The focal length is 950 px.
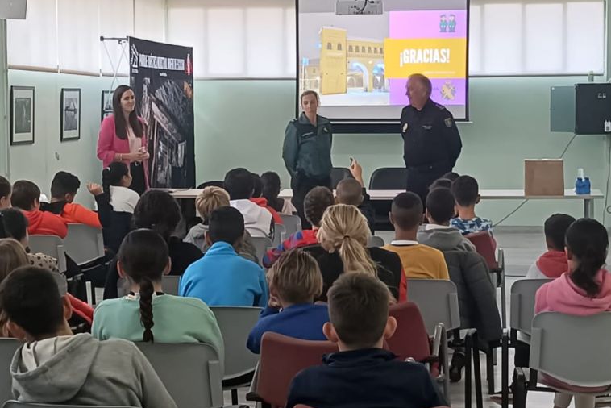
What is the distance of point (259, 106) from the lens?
40.6ft

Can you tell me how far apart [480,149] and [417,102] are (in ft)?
14.8

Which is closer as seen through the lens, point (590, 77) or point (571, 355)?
point (571, 355)

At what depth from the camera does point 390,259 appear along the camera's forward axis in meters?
3.87

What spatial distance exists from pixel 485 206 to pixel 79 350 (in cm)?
1005

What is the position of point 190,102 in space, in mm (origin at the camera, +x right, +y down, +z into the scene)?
(-1387, -1231, 11479)

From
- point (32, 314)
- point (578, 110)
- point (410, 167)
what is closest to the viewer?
point (32, 314)

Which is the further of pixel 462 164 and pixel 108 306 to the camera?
pixel 462 164

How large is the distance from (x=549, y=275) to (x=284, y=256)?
1.80 metres

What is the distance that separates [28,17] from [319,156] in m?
2.93

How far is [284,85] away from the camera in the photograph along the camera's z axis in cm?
1228

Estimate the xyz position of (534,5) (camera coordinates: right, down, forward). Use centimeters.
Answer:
(281, -243, 1164)

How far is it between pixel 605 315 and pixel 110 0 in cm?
803

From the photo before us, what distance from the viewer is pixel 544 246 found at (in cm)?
1054

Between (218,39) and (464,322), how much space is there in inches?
330

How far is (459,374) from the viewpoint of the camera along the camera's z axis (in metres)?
5.15

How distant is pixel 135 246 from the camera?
10.8 ft

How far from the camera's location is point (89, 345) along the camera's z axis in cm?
245

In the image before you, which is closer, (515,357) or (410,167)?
(515,357)

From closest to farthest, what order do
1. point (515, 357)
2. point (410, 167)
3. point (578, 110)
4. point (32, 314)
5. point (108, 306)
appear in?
1. point (32, 314)
2. point (108, 306)
3. point (515, 357)
4. point (410, 167)
5. point (578, 110)

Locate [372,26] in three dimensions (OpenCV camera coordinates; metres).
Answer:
(0.81, -2.16, 11.55)

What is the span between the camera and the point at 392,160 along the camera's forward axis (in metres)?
12.1

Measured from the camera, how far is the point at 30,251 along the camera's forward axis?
17.2 ft
